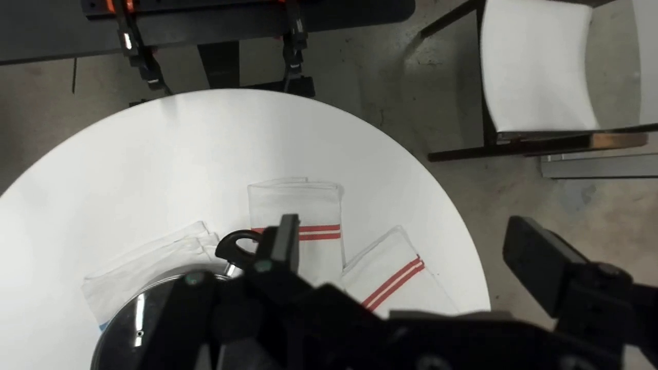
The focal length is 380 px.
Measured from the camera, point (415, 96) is 56.8 inches away.
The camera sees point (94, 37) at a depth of 18.4 inches.
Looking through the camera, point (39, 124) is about 48.9 inches away.
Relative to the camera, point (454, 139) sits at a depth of 58.0 inches.
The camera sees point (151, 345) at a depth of 3.3 inches.
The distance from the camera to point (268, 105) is 25.5 inches.
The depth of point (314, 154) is 26.0 inches.
